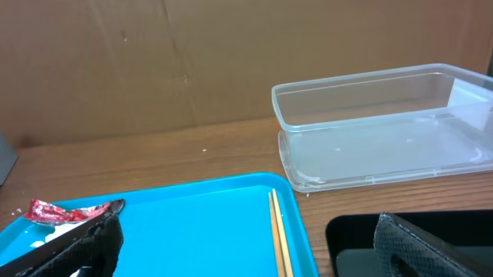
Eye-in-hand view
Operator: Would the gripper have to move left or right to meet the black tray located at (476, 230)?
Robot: Right, no doubt.
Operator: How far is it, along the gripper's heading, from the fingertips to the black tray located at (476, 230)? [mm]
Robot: It's 122 mm.
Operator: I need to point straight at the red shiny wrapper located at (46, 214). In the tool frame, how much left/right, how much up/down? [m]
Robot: The alignment correction needed for the red shiny wrapper located at (46, 214) in the tool frame is 0.282 m left and 0.191 m down.
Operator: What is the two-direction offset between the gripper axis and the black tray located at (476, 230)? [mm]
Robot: The sideways and vertical offset from the gripper's axis to the black tray located at (476, 230) is 222 mm right and 126 mm down.
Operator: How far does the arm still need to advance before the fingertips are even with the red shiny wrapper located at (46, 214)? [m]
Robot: The red shiny wrapper located at (46, 214) is 0.211 m ahead.
